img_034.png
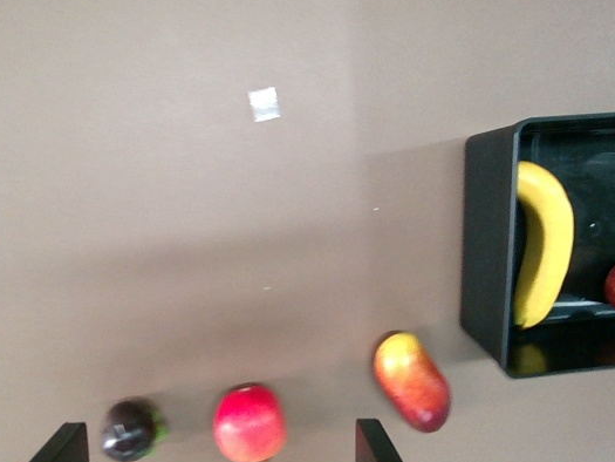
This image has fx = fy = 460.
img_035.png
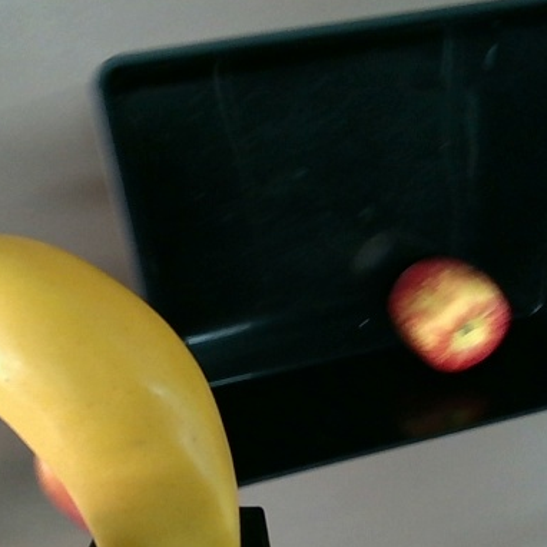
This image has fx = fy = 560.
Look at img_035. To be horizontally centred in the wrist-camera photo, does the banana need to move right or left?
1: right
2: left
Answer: 1
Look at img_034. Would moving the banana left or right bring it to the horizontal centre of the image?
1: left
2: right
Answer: 1
